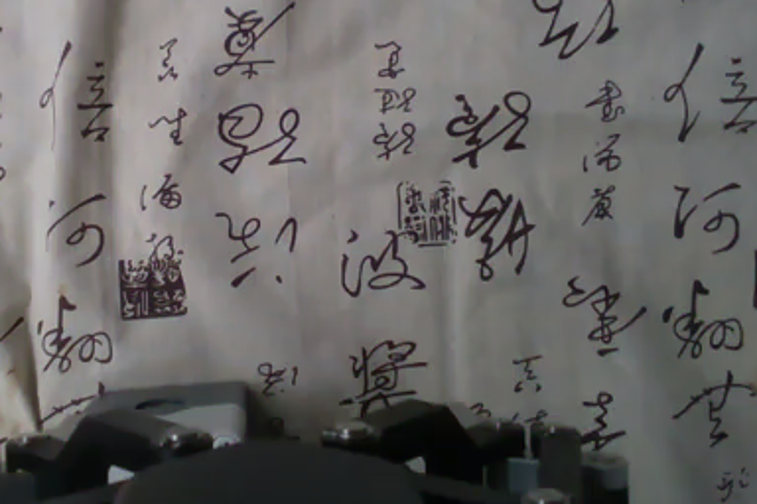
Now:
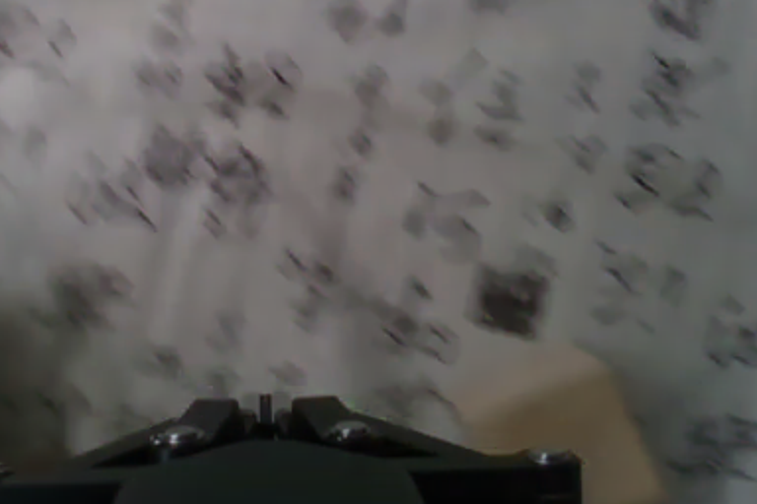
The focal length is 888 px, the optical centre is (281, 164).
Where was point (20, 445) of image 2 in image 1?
out of view
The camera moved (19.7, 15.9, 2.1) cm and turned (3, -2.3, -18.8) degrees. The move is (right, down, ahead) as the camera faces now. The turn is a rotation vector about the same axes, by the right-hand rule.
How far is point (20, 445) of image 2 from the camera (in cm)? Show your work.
Same point in image 1: out of view, so can't triangulate
Estimated depth ≈ 38.2 cm
